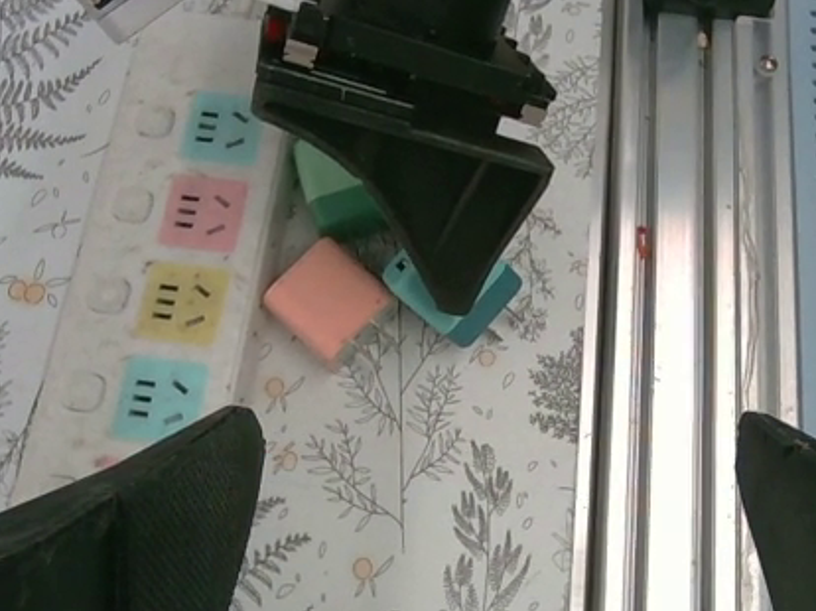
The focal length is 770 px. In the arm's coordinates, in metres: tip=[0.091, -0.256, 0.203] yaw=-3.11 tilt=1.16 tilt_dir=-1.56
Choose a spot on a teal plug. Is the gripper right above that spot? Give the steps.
Teal plug: at (479, 318)
Where the gripper would land: (480, 499)
Error right in the picture ~ -0.002 m
Error up in the picture ~ 0.076 m
Picture right, in the arm's axes = (cos(yaw), sin(yaw)) = (cos(-3.11), sin(-3.11)) = (-1.000, -0.032)
Picture up, in the arm's axes = (-sin(yaw), cos(yaw)) = (0.032, -1.000)
Move = error right * picture right + error up * picture up = -0.002 * (-1.000, -0.032) + 0.076 * (0.032, -1.000) = (0.004, -0.076) m
New position = tip + move = (0.091, -0.256) + (0.004, -0.076) = (0.095, -0.332) m
Distance to move = sqrt(0.004**2 + (-0.076)**2) = 0.076 m
Lined up (within 0.02 m)? 0.076 >= 0.02, so no
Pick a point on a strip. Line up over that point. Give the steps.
Strip: at (162, 278)
Where the gripper would land: (480, 499)
Error right in the picture ~ -0.137 m
Error up in the picture ~ 0.087 m
Picture right, in the arm's axes = (cos(yaw), sin(yaw)) = (cos(-3.11), sin(-3.11)) = (-1.000, -0.032)
Picture up, in the arm's axes = (-sin(yaw), cos(yaw)) = (0.032, -1.000)
Move = error right * picture right + error up * picture up = -0.137 * (-1.000, -0.032) + 0.087 * (0.032, -1.000) = (0.140, -0.083) m
New position = tip + move = (0.091, -0.256) + (0.140, -0.083) = (0.231, -0.339) m
Distance to move = sqrt(0.140**2 + (-0.083)**2) = 0.163 m
Lined up before moving (within 0.02 m)? 0.163 >= 0.02, so no
